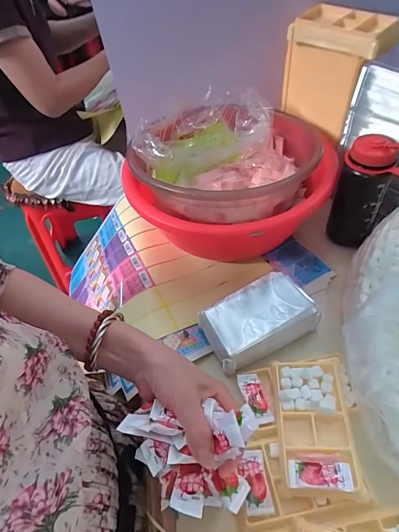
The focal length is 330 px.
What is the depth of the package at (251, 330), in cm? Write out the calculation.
Edge pixels: (211, 348), (307, 295)
Actual size ≈ 14.3 cm
Apparent size = √((307 - 211)² + (348 - 295)²) = 110 px
Depth = focal length × actual size / apparent size = 330 × 14.3 / 110 = 42.9 cm
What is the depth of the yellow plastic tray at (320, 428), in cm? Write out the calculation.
Edge pixels: (301, 361), (332, 497)
Actual size ≈ 15.0 cm
Apparent size = √((332 - 301)² + (497 - 361)²) = 139 px
Depth = focal length × actual size / apparent size = 330 × 15.0 / 139 = 35.6 cm
